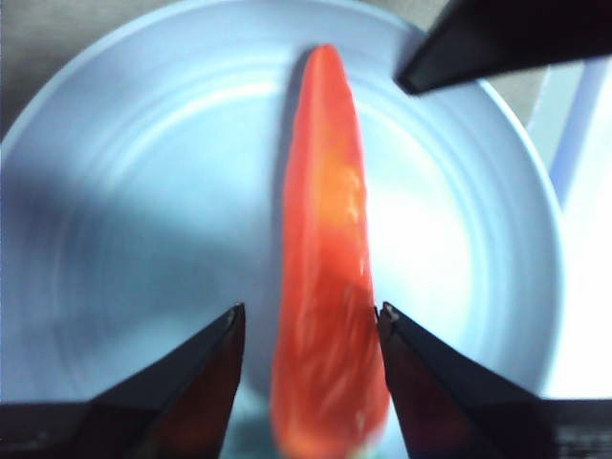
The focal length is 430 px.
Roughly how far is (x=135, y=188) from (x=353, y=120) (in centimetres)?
8.9

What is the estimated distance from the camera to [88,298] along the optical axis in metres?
0.16

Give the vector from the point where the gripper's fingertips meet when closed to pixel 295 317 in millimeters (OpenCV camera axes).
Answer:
(-6, 3, 15)

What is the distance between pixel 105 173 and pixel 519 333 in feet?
0.59

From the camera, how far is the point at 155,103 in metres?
0.17

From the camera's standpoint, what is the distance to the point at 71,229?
15.9cm

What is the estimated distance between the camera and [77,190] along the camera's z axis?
160mm

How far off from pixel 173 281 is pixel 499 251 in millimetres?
141

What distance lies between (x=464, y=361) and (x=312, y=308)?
62 millimetres

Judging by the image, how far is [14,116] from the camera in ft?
0.55

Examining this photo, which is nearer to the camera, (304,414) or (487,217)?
(304,414)

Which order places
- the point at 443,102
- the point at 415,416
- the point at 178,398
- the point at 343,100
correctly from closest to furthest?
the point at 178,398
the point at 415,416
the point at 343,100
the point at 443,102

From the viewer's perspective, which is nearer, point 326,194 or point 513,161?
point 326,194

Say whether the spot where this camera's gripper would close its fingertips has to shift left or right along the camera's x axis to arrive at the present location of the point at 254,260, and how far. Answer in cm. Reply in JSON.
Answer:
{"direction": "left", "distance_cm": 2.4}

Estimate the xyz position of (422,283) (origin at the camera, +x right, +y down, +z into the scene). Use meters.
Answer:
(0.048, 0.024, 0.193)

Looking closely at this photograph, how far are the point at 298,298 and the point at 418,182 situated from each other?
0.09 metres

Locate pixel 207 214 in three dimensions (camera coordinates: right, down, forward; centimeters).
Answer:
(-4.3, -0.6, 17.7)

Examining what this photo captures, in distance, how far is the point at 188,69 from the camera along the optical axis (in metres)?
0.17

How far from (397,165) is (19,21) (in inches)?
6.66

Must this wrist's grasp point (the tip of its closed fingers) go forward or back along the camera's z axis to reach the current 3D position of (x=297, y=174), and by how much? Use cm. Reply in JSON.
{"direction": "forward", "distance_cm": 3.3}

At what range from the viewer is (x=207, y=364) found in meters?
0.10

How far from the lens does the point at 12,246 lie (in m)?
0.15

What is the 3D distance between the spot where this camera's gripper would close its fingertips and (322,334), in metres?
0.01

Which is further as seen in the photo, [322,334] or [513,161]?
[513,161]

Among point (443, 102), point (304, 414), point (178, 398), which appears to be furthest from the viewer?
point (443, 102)

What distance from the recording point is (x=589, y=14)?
91 mm

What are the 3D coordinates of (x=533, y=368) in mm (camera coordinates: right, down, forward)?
(92, 58, 182)
